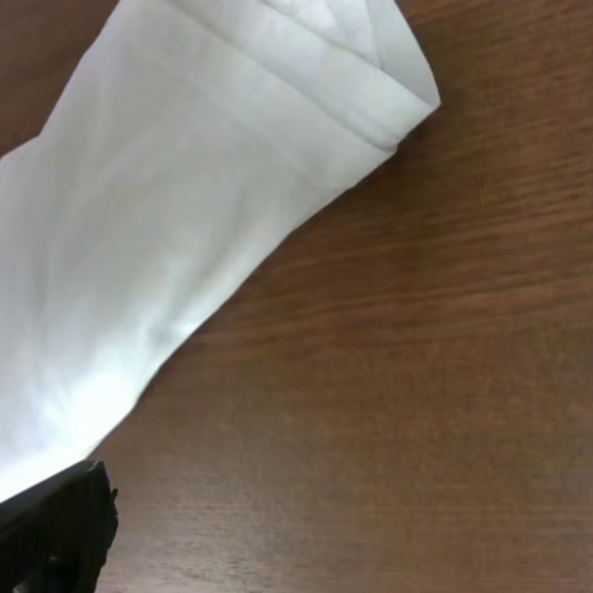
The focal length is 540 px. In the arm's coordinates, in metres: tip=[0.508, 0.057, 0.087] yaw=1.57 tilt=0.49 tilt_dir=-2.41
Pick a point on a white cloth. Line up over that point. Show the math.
White cloth: pixel (241, 101)
Spot straight below the gripper: (456, 378)
Error right in the picture ~ -0.078 m
Error up in the picture ~ 0.098 m
Picture right, in the arm's axes = (cos(yaw), sin(yaw)) = (cos(1.57), sin(1.57)) = (0.001, 1.000)
Picture up, in the arm's axes = (-sin(yaw), cos(yaw)) = (-1.000, 0.001)
Move = error right * picture right + error up * picture up = -0.078 * (0.001, 1.000) + 0.098 * (-1.000, 0.001) = (-0.098, -0.078) m
Target = tip + move = (0.508, 0.057) + (-0.098, -0.078) = (0.410, -0.021) m
Length of the move = sqrt((-0.098)**2 + (-0.078)**2) = 0.125 m
Lined up before the move (within 0.02 m)? 0.125 >= 0.02, so no
